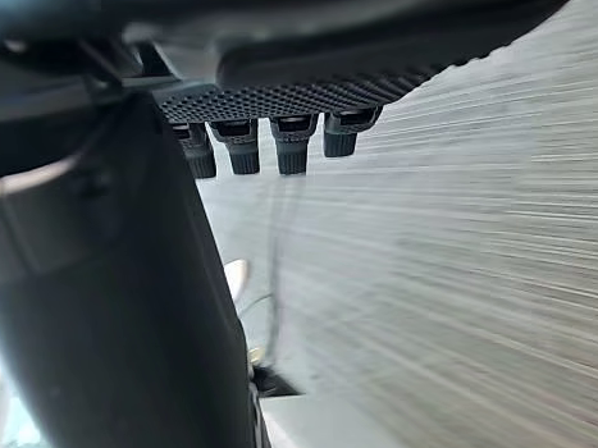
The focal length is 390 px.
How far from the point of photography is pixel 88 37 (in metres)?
0.044

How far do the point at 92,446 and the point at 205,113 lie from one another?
0.067 meters

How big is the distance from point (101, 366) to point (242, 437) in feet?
0.114

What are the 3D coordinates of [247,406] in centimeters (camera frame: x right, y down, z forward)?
(-1.0, 3.6, 7.5)

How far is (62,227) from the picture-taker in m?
0.044

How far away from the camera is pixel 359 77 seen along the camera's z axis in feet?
0.201

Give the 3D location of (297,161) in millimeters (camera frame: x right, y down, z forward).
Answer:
(-1, -28, 174)

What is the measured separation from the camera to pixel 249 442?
7.8cm

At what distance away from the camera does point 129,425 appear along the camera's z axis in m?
0.057

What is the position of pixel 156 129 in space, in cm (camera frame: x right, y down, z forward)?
(-2.0, -1.3, 5.4)

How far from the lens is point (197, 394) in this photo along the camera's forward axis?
60mm

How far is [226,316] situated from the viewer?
6.6 cm

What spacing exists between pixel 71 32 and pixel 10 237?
0.025m

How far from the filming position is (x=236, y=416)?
0.070m

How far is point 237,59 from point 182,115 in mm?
36

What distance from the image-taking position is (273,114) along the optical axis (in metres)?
0.100

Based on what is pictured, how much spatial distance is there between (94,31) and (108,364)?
0.043 metres
